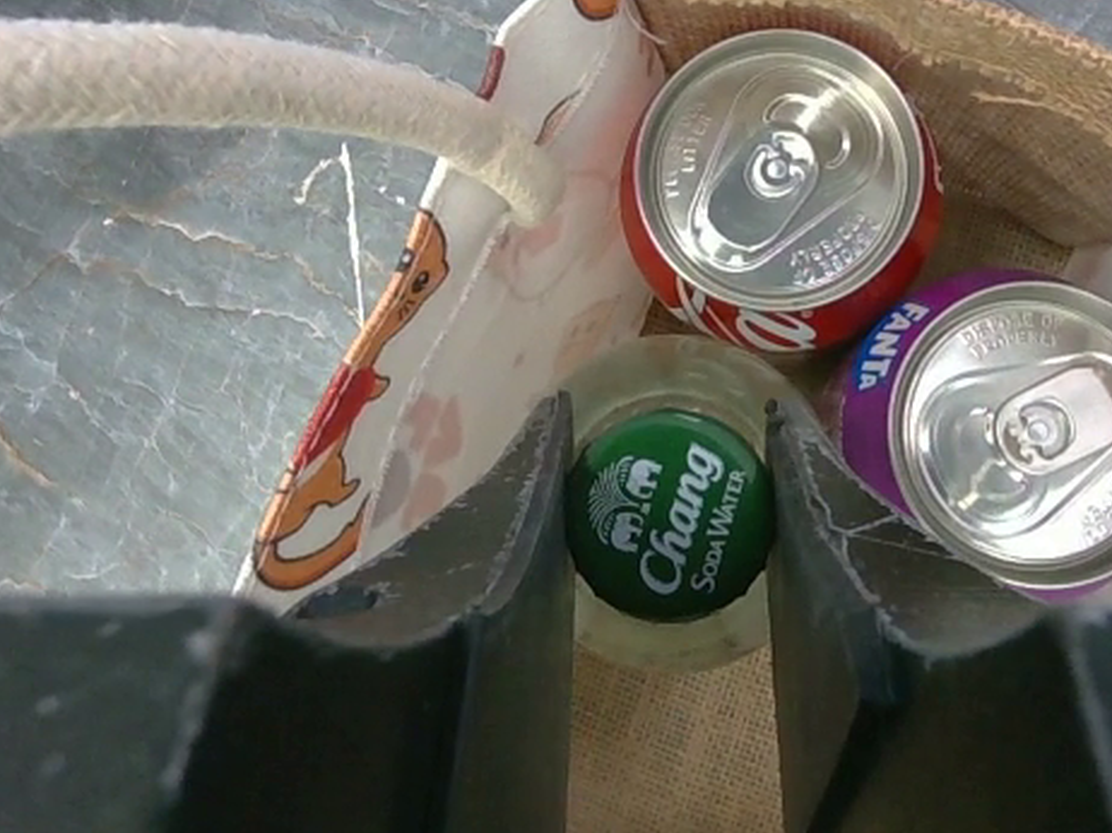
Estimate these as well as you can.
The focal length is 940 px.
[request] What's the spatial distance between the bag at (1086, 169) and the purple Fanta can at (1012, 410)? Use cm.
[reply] The distance is about 5.2 centimeters.
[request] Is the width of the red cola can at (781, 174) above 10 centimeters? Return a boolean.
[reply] false
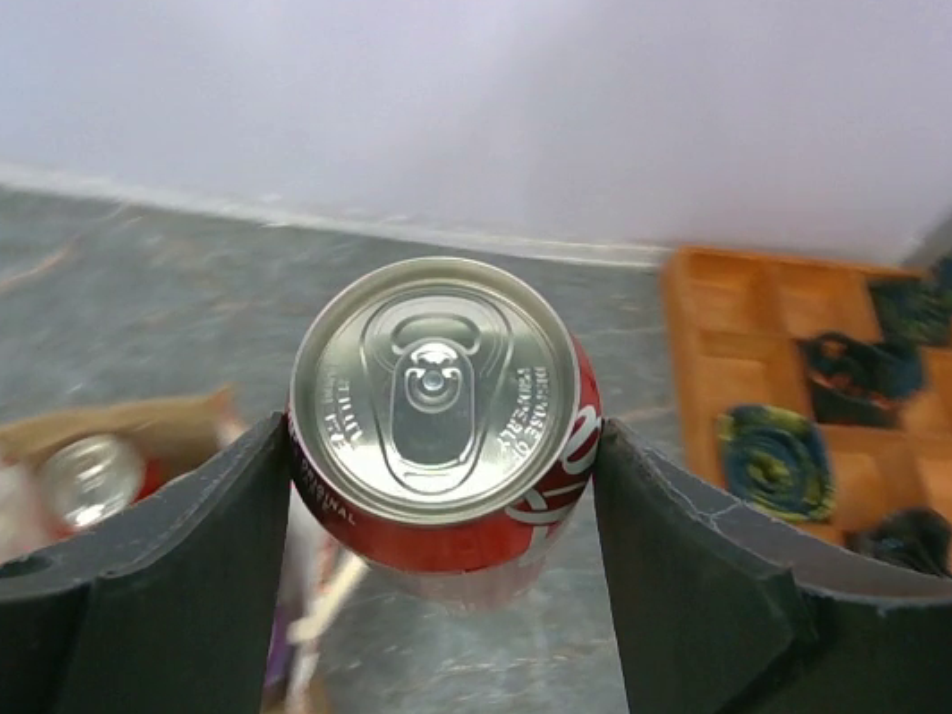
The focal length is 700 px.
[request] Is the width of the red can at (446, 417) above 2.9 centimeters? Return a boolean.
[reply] true
